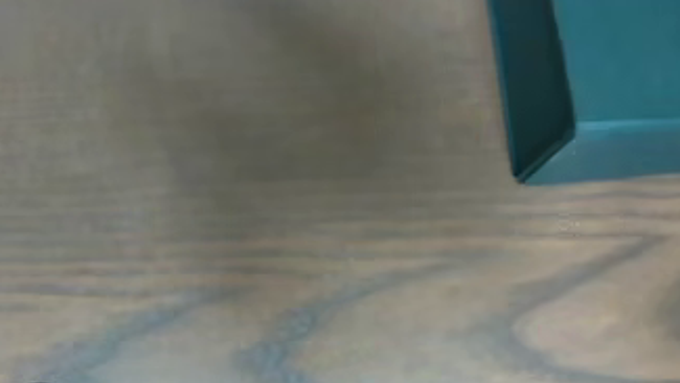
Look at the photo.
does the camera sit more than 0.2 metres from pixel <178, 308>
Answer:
Yes.
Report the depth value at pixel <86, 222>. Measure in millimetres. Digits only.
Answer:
326
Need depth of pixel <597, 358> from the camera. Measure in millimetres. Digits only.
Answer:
325
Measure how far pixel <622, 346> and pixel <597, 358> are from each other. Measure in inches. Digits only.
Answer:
0.6
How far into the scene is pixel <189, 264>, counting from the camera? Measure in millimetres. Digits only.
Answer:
325
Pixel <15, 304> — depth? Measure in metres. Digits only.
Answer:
0.315
